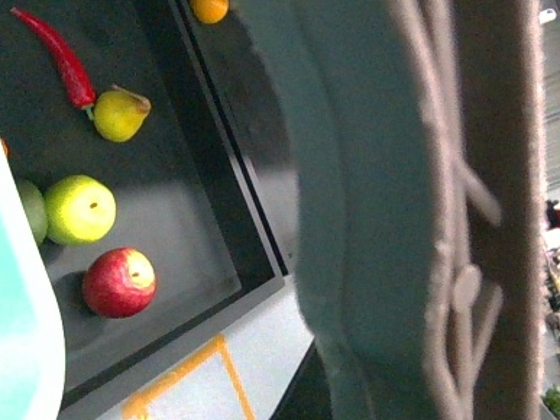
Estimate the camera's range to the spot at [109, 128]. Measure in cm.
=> 78.4 cm
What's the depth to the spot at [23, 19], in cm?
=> 74.5 cm
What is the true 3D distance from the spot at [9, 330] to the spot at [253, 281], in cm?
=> 76.0 cm
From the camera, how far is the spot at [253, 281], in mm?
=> 982 mm
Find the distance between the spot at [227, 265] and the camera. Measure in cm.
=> 97.5 cm
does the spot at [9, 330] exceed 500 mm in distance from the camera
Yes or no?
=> no
